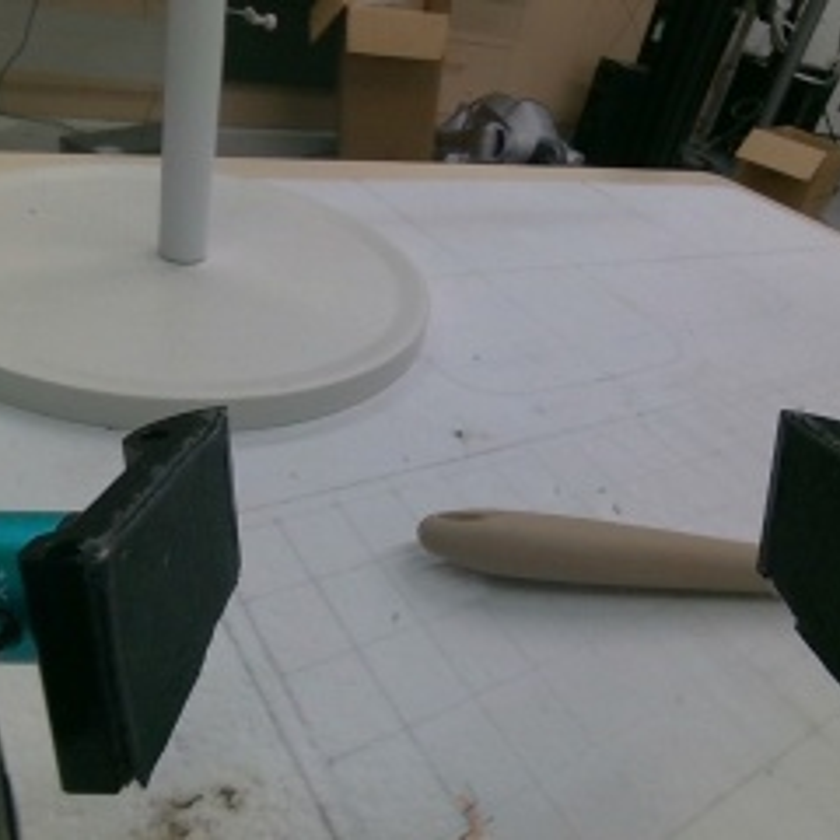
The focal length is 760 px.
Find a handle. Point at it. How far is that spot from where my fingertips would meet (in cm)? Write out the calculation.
Where the fingertips would meet: at (492, 470), depth ≈ 11.4 cm
Handle: at (537, 547), depth ≈ 21.2 cm
Ahead = object depth - fingertip depth = 21.2 - 11.4 = 9.8 cm
Right of the fingertips ≈ 2.1 cm
Down from the fingertips ≈ 2.8 cm
Straight-line distance = sqrt(ahead^2 + right^2 + down^2) = sqrt(9.8^2 + 2.1^2 + 2.8^2) = 10.4 cm
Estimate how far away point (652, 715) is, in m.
0.190
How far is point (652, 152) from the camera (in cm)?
165.2
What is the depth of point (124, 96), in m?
2.411
